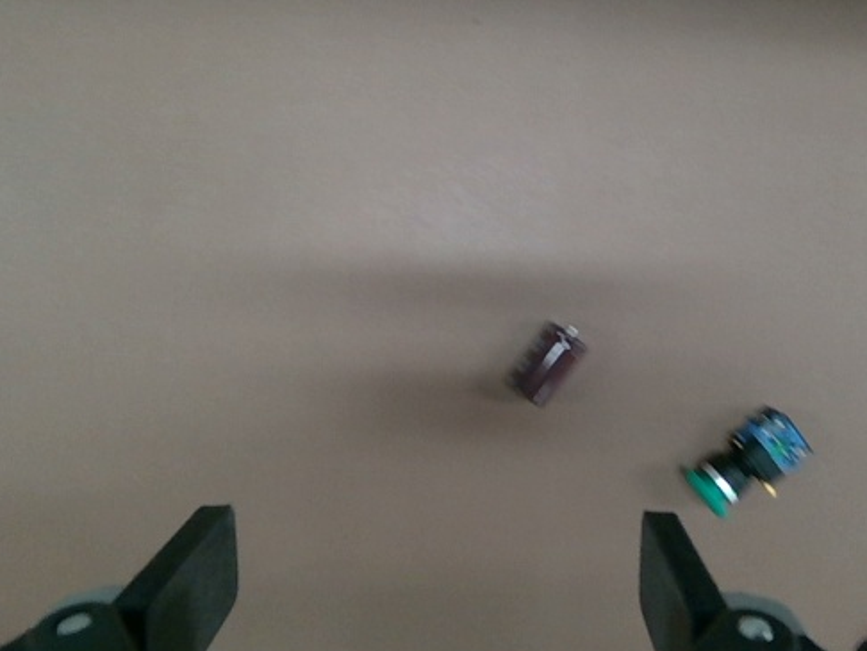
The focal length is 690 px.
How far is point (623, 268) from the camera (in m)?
0.475
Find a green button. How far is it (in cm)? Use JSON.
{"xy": [741, 462], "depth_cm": 46.3}
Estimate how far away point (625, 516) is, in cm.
48.6
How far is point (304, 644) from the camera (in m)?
0.491
